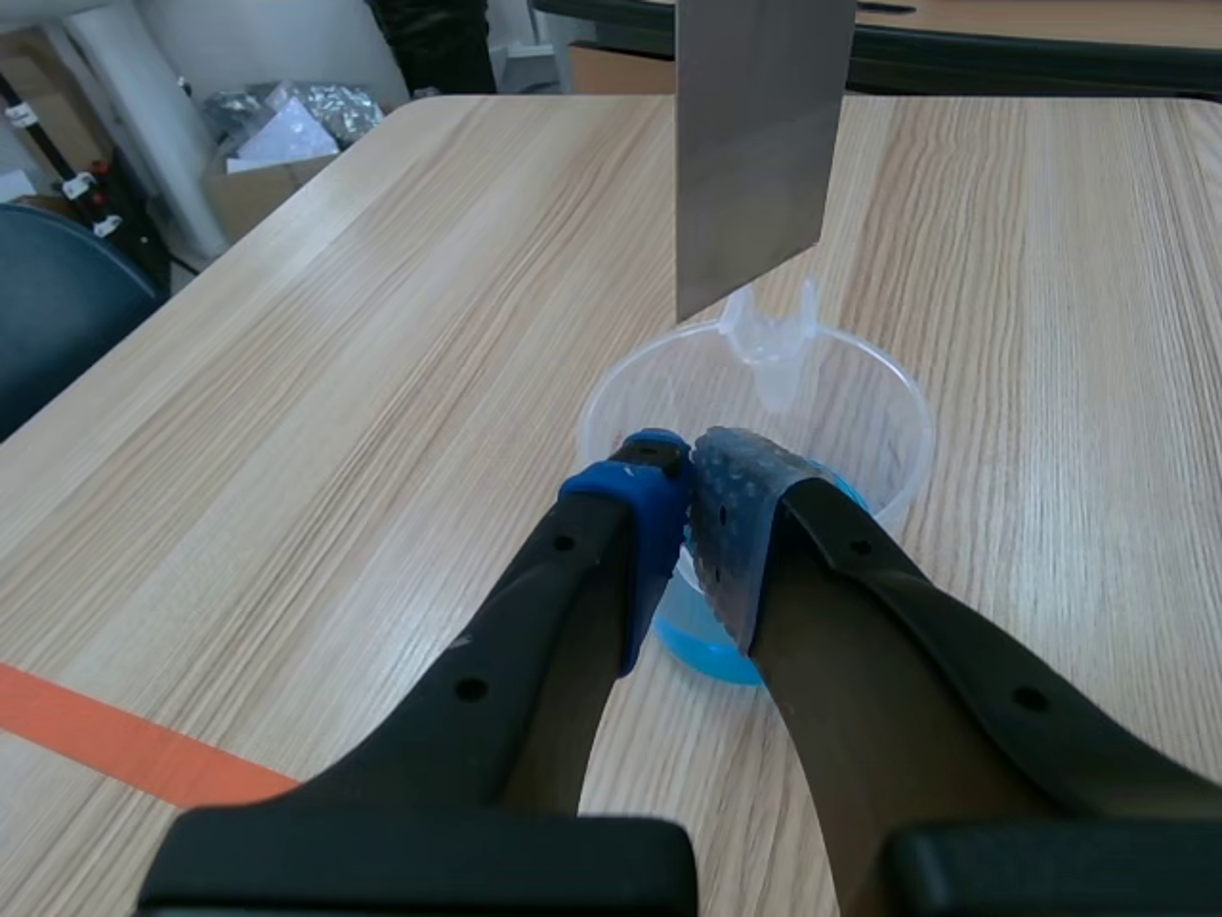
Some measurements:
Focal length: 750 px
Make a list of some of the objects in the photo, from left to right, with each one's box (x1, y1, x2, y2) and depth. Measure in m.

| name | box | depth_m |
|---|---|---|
| blue chair | [0, 204, 164, 441] | 0.461 |
| cardboard box | [0, 29, 113, 178] | 1.926 |
| clear plastic bag | [202, 80, 384, 151] | 1.999 |
| cardboard box | [204, 153, 336, 243] | 1.901 |
| black bag | [369, 0, 496, 94] | 2.132 |
| cardboard box | [569, 44, 676, 96] | 0.829 |
| clear plastic cup | [579, 283, 934, 684] | 0.233 |

